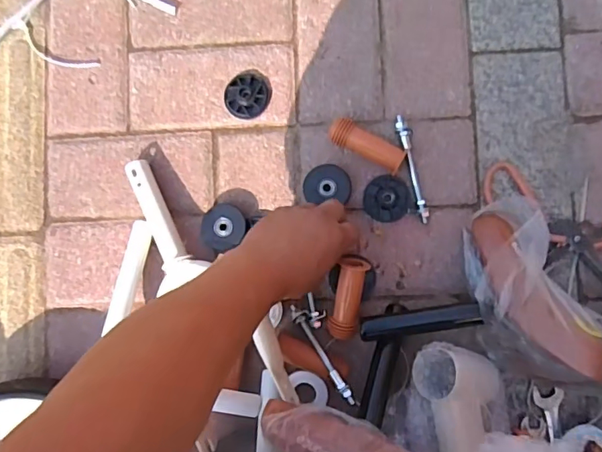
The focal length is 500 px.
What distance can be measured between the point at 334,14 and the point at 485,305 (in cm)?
36.3

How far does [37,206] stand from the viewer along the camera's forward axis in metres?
0.57

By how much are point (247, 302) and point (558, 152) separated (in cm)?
39.8

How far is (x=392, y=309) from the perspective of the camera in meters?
0.54

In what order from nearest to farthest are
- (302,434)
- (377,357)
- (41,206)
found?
1. (302,434)
2. (377,357)
3. (41,206)

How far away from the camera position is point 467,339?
546 millimetres

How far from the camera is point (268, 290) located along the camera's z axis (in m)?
0.41

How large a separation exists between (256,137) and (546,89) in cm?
33.4

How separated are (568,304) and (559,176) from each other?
167 mm

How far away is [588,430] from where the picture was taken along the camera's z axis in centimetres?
52.5

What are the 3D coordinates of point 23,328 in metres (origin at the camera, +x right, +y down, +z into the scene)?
(-0.312, 0.115, 0.559)

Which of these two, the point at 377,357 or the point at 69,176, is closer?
the point at 377,357

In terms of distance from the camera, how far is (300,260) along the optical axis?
0.44 meters

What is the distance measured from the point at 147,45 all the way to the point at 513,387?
22.35 inches

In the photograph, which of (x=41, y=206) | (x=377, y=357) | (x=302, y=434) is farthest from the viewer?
(x=41, y=206)

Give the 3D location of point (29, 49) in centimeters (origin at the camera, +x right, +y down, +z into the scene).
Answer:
(-31.8, -20.6, 58.3)

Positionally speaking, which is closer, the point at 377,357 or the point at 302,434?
the point at 302,434

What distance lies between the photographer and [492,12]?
0.57 m

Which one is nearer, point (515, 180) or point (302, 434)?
point (302, 434)

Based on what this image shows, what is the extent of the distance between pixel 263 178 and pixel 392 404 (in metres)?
0.29

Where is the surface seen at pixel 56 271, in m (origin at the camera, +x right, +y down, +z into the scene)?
(-0.277, 0.051, 0.565)

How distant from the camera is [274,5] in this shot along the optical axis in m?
0.58

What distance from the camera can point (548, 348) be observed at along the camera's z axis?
0.43 m
